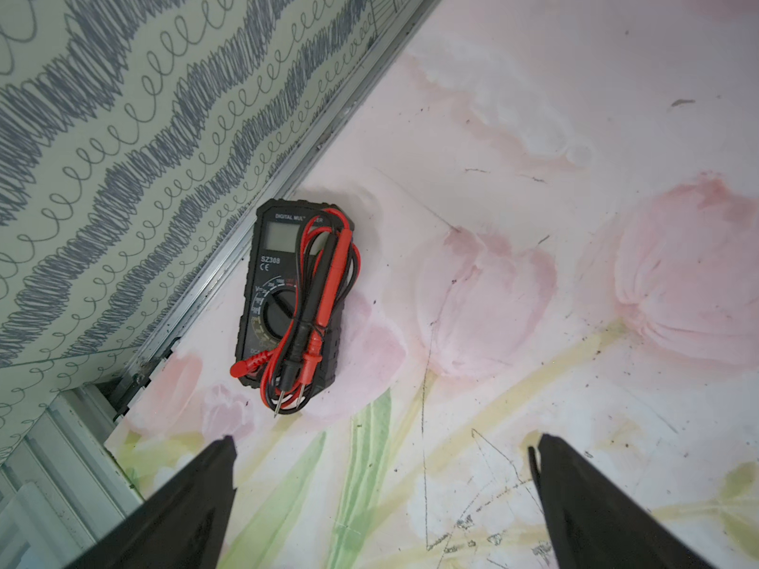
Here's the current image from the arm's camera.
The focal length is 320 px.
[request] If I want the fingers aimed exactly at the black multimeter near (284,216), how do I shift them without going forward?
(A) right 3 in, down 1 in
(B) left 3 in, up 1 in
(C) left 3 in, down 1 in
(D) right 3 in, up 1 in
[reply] B
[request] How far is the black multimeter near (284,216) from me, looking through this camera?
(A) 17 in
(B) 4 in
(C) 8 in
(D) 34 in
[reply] C
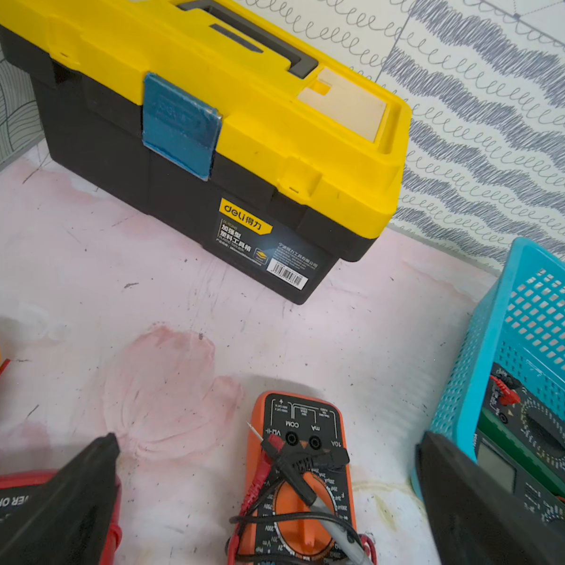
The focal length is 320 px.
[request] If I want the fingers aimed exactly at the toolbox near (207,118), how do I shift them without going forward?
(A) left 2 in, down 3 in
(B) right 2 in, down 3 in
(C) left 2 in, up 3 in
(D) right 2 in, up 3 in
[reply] C
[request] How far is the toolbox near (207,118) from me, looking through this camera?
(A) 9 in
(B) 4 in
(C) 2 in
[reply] A
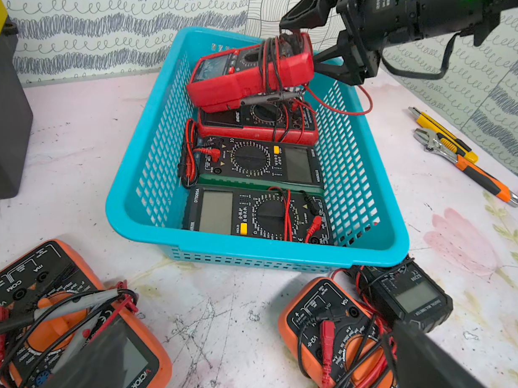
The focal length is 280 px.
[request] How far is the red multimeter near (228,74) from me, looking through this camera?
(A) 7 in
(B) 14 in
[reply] B
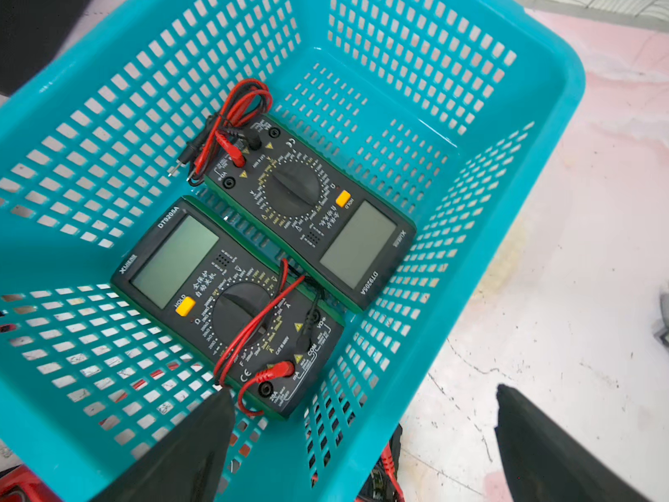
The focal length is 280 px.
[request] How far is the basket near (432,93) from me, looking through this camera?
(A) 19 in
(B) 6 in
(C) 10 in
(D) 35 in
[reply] C
